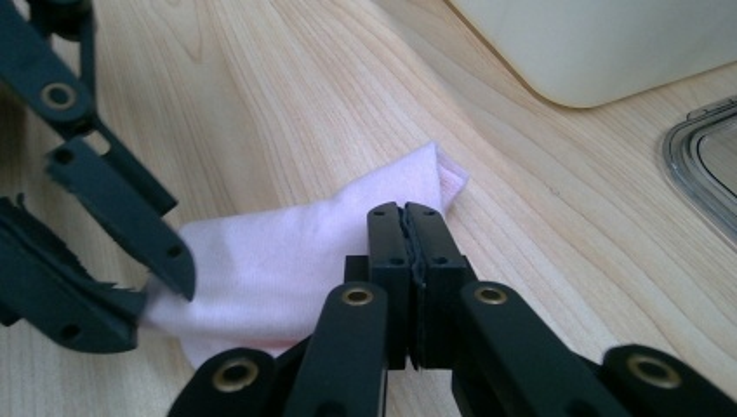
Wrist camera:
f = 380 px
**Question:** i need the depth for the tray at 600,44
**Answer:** 14.9cm

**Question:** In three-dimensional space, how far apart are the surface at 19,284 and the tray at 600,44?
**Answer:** 19.3cm

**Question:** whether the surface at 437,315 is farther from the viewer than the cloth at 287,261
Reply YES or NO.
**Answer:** NO

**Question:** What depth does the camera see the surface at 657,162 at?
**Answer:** 17.0cm

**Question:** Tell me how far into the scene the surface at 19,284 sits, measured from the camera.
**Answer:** 7.1cm

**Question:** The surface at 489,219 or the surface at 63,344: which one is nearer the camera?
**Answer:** The surface at 63,344

